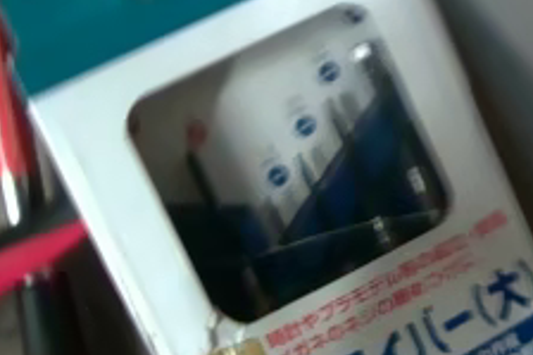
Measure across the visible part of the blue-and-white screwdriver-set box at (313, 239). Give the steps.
Actual size ≈ 7.3 cm
Opposite edges: (135, 319), (496, 158)
Apparent size = sqrt((496 - 135)^2 + (319 - 158)^2) = 395 px
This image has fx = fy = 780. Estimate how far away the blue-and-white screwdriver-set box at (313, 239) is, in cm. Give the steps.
Depth = focal length * actual size / apparent size = 780 * 7.3 / 395 = 14.4 cm
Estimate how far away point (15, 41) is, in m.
0.141
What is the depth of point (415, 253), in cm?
14.5
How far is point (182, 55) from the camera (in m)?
0.139
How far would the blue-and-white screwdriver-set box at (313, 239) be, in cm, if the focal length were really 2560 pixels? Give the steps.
Depth = focal length * actual size / apparent size = 2560 * 7.3 / 395 = 47.3 cm
